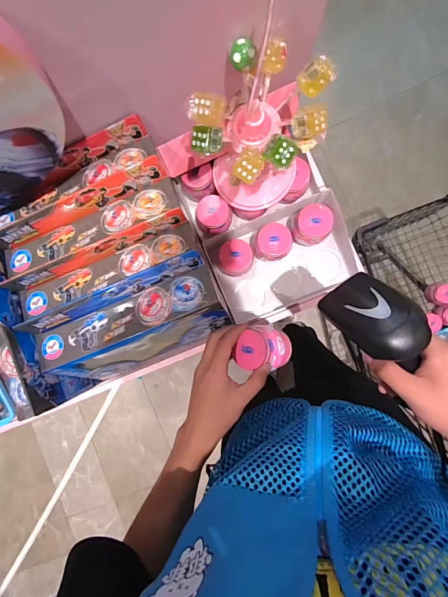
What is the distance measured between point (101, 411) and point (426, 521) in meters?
1.540

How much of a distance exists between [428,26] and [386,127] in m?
0.484

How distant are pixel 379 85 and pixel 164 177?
1535 mm

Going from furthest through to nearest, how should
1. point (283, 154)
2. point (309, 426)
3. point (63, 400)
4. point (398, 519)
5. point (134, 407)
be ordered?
1. point (134, 407)
2. point (63, 400)
3. point (309, 426)
4. point (283, 154)
5. point (398, 519)

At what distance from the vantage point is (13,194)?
15.68 inches

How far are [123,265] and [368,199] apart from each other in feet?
4.558

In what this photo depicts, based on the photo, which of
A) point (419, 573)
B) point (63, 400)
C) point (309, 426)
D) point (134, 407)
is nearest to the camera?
point (419, 573)

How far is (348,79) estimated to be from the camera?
60.50 inches

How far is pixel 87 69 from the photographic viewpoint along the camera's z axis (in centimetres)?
32.6

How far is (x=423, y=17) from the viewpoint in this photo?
1.583 m

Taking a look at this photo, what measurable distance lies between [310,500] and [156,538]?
20.7 cm

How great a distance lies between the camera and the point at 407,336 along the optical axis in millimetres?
333

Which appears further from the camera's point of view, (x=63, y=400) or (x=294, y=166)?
(x=294, y=166)

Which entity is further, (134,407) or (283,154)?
(134,407)

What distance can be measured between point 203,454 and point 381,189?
4.895 ft

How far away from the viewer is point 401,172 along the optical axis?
1559 millimetres

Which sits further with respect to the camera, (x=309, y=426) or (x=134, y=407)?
(x=134, y=407)

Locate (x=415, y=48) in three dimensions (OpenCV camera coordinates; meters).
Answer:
(0.827, -1.104, 1.558)

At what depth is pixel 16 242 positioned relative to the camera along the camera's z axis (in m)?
0.456

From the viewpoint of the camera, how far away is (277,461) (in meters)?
0.376

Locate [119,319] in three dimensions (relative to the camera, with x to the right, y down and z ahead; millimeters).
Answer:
(-148, 29, 448)

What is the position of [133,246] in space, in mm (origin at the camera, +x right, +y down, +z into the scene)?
(-130, -72, 456)

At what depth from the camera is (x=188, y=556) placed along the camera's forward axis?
0.969 feet
